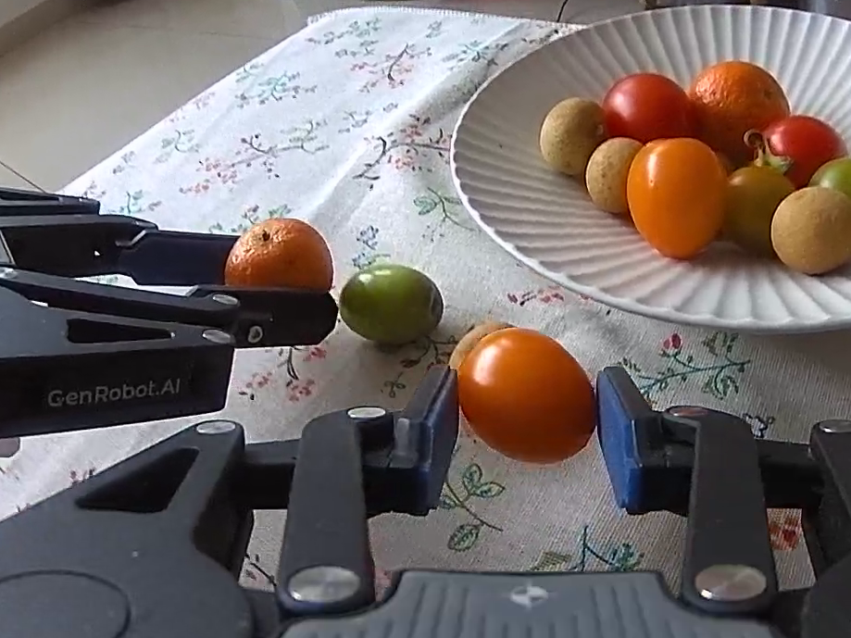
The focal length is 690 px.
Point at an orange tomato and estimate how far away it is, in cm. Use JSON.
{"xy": [527, 394], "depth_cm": 13.5}
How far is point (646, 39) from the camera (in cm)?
31.7
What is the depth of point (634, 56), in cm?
31.2
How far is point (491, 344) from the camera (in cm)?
14.4
